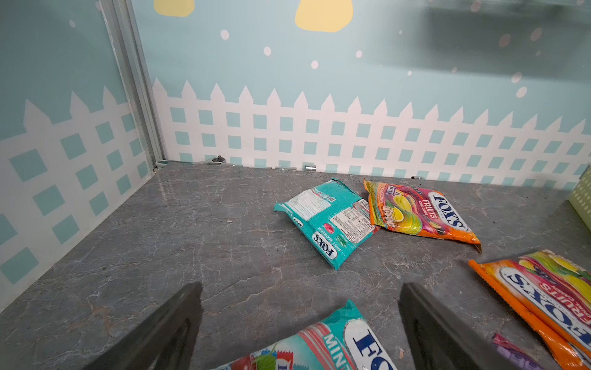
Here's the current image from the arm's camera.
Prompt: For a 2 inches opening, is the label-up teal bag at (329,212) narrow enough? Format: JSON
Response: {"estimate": false}

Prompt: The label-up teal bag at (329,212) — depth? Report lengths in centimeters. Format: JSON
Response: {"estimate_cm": 31.9}

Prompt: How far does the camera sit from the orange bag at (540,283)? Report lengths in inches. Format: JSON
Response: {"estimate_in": 10.2}

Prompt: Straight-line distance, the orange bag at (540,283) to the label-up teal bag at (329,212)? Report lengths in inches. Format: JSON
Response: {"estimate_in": 10.8}

